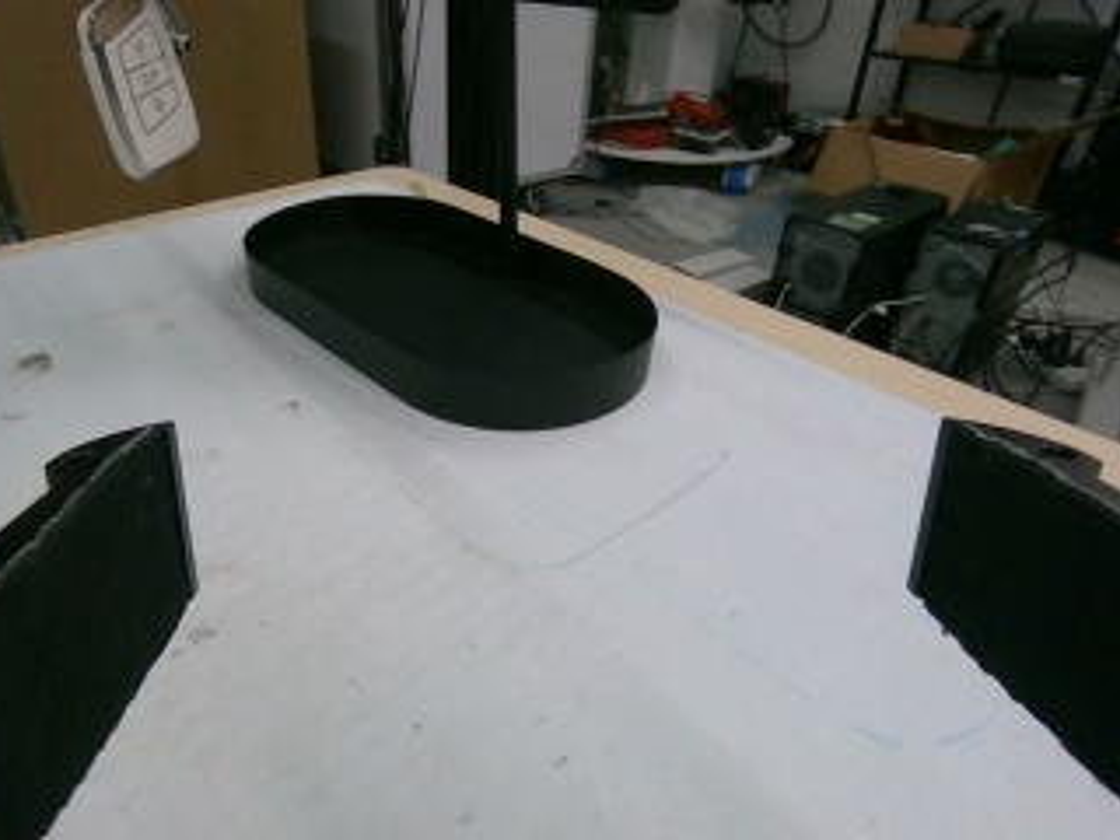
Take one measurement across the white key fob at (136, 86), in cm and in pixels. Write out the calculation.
True size: about 3.7 cm
Endpoints: (95, 93), (185, 78)
Size in the image = sqrt((185 - 95)^2 + (93 - 78)^2) = 91 px
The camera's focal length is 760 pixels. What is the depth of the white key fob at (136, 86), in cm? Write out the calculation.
Distance from the camera = focal length * true size / size in the image = 760 * 3.7 / 91 = 30.9 cm
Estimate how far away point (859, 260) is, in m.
1.48
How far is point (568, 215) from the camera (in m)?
2.69
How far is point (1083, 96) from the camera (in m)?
2.26
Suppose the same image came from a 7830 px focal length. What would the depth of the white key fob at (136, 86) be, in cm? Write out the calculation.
Distance from the camera = focal length * true size / size in the image = 7830 * 3.7 / 91 = 318.4 cm
